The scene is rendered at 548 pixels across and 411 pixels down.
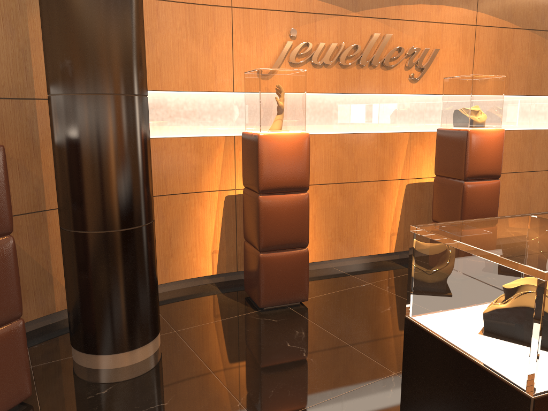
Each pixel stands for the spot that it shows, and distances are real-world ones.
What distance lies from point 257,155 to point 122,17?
1425 mm

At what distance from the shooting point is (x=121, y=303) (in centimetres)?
308

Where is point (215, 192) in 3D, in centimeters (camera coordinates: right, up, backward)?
(-56, 12, -452)

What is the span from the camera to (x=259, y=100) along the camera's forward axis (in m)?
3.73

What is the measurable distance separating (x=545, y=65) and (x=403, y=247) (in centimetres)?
281

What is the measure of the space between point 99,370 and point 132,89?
6.02 ft

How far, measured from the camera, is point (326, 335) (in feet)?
11.8

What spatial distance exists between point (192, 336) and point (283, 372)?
0.85 m

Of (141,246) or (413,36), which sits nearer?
(141,246)

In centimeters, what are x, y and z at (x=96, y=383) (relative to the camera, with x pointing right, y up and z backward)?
(-111, -111, -297)

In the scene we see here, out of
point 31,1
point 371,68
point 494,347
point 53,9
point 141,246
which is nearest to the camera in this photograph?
point 494,347

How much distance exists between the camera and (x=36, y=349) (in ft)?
11.2

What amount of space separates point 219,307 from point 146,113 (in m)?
1.85

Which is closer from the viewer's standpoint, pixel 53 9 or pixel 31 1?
pixel 53 9

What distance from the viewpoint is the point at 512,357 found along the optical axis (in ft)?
4.64

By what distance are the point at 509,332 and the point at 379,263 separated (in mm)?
3954

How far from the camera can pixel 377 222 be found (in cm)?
523

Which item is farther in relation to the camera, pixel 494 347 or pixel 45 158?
pixel 45 158

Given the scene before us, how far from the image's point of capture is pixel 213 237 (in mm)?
4590

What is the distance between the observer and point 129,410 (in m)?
2.70

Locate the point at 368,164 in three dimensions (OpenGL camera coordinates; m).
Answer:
(1.01, 0.44, -5.07)

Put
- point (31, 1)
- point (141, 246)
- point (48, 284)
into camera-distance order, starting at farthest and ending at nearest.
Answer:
point (48, 284)
point (31, 1)
point (141, 246)

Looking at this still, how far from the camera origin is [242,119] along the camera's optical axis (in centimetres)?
450
